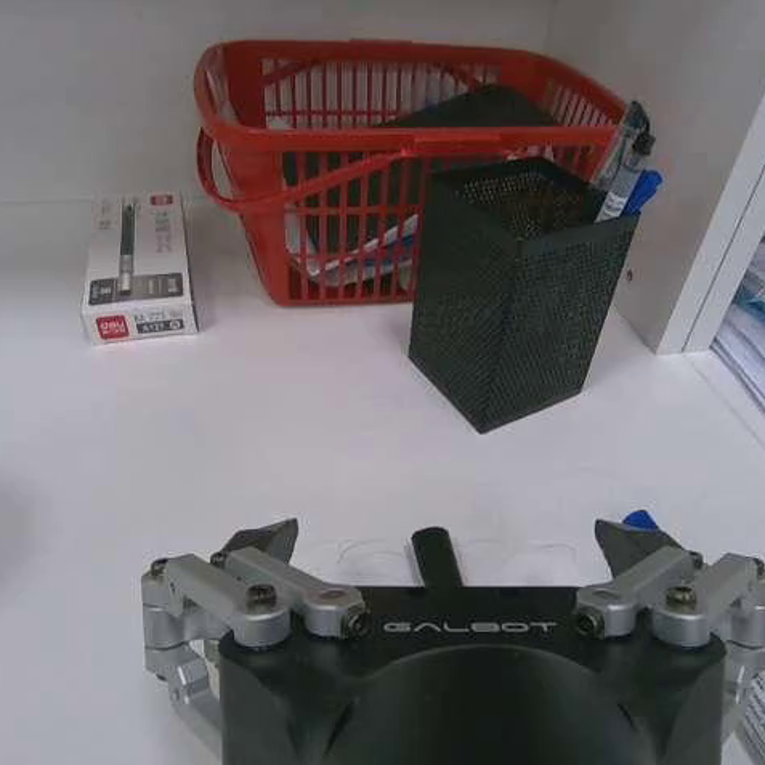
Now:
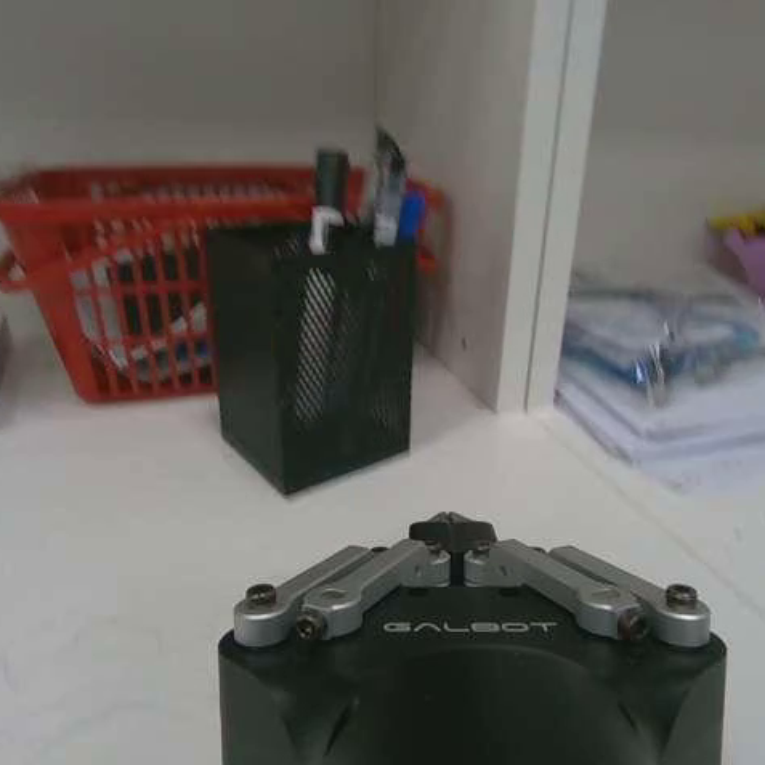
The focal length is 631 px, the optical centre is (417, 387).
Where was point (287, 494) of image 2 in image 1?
[481, 431]
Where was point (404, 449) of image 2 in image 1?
[578, 393]
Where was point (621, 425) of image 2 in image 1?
out of view
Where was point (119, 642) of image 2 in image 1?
[373, 562]
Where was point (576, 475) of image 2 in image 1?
[733, 434]
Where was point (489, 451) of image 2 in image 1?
[652, 398]
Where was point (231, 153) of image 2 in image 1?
[402, 27]
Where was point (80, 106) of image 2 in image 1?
out of view
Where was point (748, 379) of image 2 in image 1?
out of view
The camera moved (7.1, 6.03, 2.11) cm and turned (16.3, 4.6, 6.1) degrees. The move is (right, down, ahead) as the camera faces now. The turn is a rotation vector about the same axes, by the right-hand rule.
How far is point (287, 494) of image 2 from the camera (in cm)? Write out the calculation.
Same point in image 1: (481, 431)
Lens distortion: small
With the camera's turn undone = (481, 431) rotated by (-16.3, -4.6, -6.1) degrees = (447, 614)
Parallax in x = 447 - 287 = 160 px
Pixels from centre = 447 - 417 = 30 px
Depth = (focal length * move right - pixels from centre * move ahead) / parallax = (631 * 7.1 - 30 * 2.11) / 160 = (4480.1 - 63.3) / 160 = 4416.8 / 160 = 27.6 cm
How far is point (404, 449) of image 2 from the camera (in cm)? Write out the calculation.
Same point in image 1: (578, 393)
Lens distortion: small
With the camera's turn undone = (578, 393) rotated by (-16.3, -4.6, -6.1) degrees = (540, 561)
Parallax in x = 540 - 404 = 136 px
Pixels from centre = 540 - 417 = 123 px
Depth = (focal length * move right - pixels from centre * move ahead) / parallax = (631 * 7.1 - 123 * 2.11) / 136 = (4480.1 - 259.53) / 136 = 4220.57 / 136 = 31.0 cm
